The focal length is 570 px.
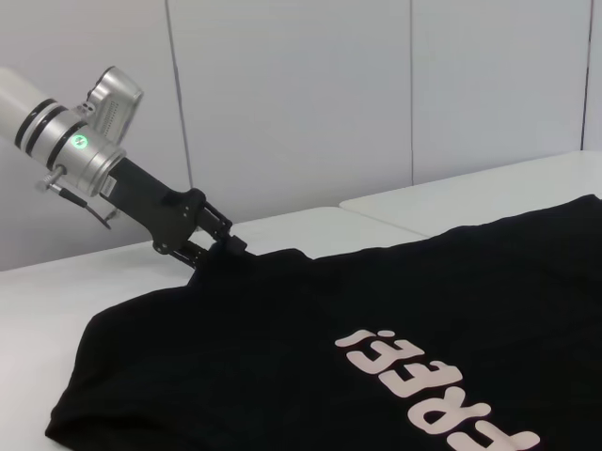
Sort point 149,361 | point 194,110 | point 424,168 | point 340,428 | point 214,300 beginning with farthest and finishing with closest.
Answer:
point 424,168 > point 194,110 > point 214,300 > point 149,361 > point 340,428

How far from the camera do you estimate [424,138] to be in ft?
3.31

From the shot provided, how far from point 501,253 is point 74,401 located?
449mm

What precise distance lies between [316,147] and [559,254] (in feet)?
1.42

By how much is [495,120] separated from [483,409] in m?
0.81

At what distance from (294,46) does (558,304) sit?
1.828ft

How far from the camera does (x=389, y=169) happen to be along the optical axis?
1.00 m

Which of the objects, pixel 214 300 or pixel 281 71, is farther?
pixel 281 71

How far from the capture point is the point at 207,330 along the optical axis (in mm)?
484

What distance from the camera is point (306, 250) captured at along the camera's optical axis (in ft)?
2.28

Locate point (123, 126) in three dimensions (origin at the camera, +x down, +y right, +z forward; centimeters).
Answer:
(-11.3, -20.5, 64.4)

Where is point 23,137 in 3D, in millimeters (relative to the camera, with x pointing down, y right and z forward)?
(-88, -278, 563)

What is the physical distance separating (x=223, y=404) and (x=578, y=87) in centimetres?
101.8

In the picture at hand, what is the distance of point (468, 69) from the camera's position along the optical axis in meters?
1.01

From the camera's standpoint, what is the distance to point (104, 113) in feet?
2.05

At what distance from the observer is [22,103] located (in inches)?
22.09

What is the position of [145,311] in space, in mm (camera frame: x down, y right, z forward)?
(77, -147, 521)

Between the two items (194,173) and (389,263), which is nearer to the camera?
(389,263)

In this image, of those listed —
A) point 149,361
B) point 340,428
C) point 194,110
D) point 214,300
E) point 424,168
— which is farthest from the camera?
point 424,168

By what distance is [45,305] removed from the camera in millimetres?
583

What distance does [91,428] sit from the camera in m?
0.36

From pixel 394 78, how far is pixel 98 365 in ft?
2.27

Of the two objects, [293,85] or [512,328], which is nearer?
[512,328]
